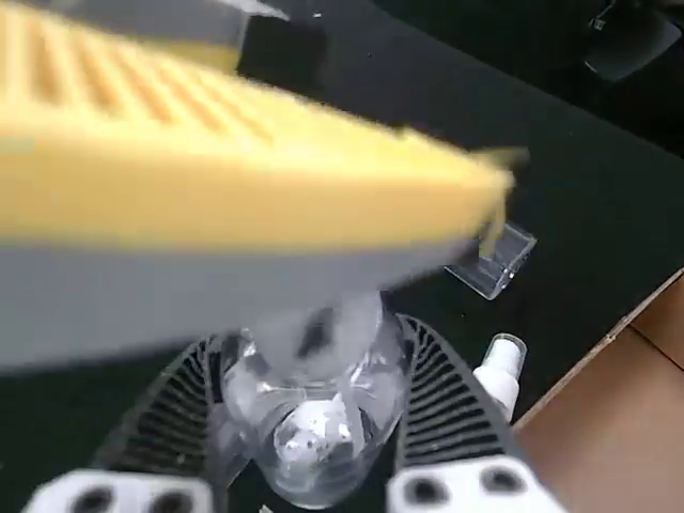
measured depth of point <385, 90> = 36.0 centimetres
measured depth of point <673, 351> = 24.0 centimetres
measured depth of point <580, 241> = 28.7 centimetres
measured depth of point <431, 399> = 9.5 centimetres
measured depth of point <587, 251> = 28.2 centimetres
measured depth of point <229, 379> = 10.4 centimetres
